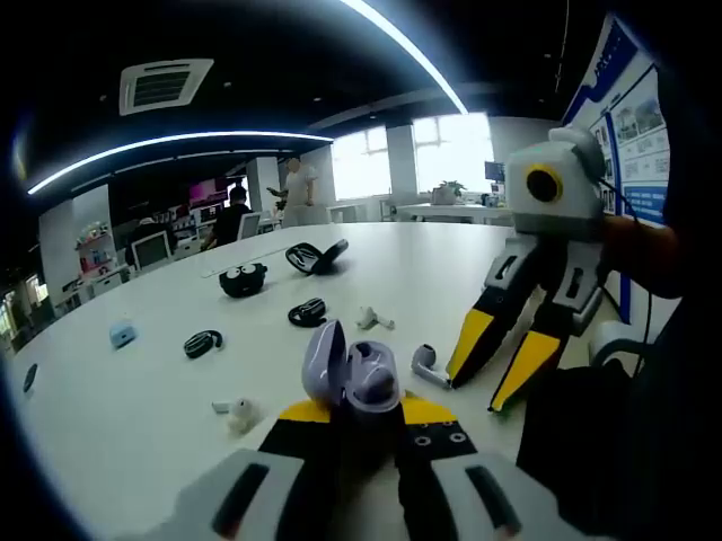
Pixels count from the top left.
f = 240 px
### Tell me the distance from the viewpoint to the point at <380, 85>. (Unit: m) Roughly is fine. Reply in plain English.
I'd estimate 2.8 m.

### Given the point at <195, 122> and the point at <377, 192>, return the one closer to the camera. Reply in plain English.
the point at <195, 122>

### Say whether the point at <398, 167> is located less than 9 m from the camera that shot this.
yes

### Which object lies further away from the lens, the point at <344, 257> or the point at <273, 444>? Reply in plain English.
Farther: the point at <344, 257>

